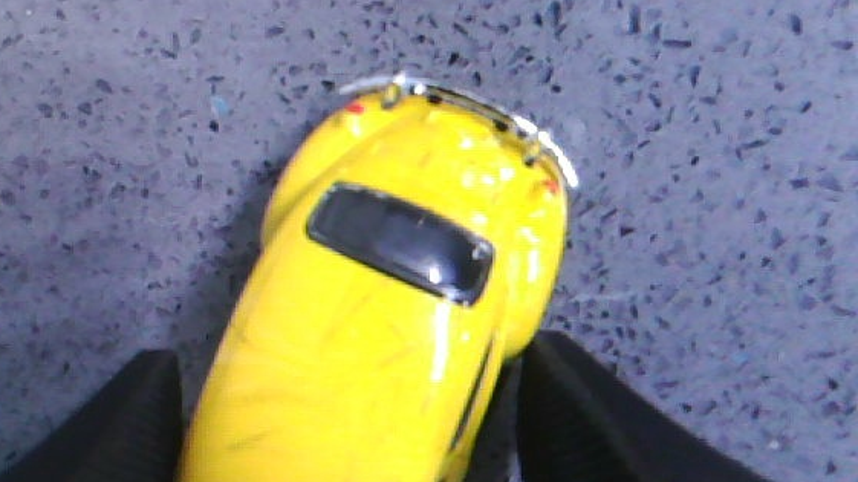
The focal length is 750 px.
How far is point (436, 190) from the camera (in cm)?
10.9
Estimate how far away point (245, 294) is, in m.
0.11
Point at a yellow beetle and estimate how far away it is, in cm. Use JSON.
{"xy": [404, 276], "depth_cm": 10.3}
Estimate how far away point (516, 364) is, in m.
0.14
